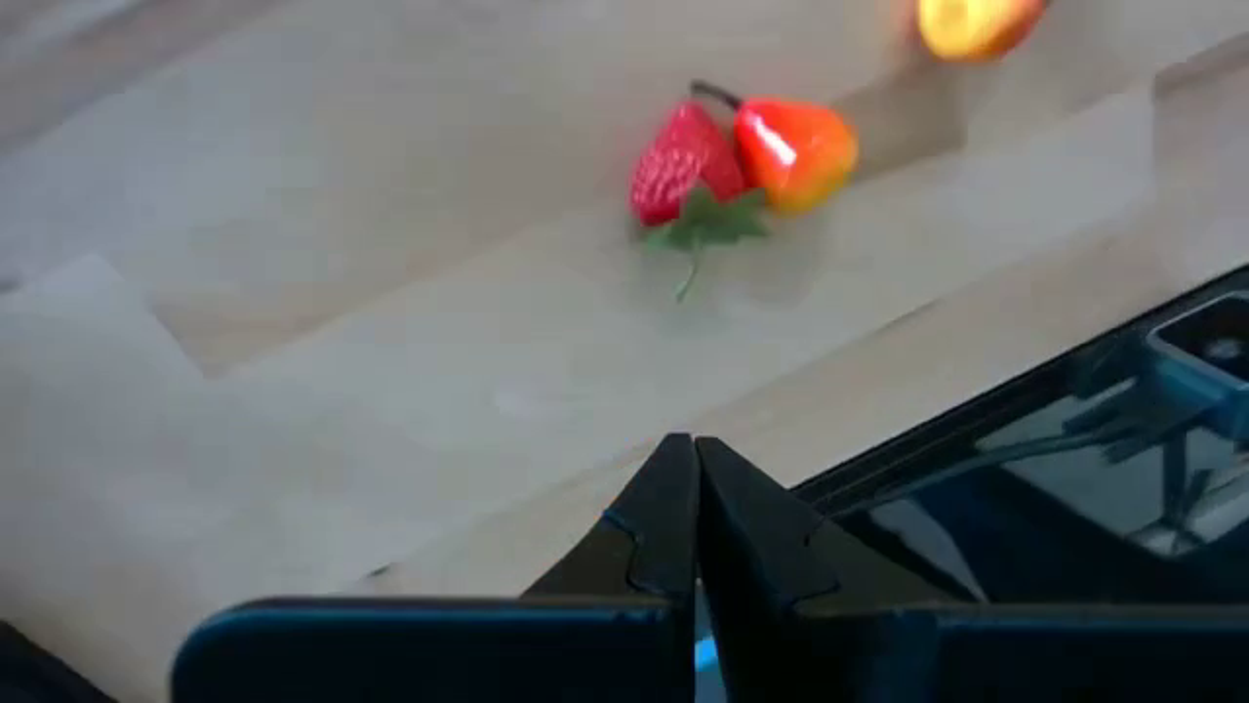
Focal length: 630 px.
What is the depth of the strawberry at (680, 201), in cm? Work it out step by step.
True size ≈ 2.9 cm
Edges: (644, 224), (737, 166)
Size in the image = √((737 - 644)² + (224 - 166)²) = 110 px
Distance from the camera = focal length · true size / size in the image = 630 · 2.9 / 110 = 16.6 cm
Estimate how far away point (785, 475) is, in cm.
24.9
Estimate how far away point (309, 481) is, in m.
0.206
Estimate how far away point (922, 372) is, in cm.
24.1
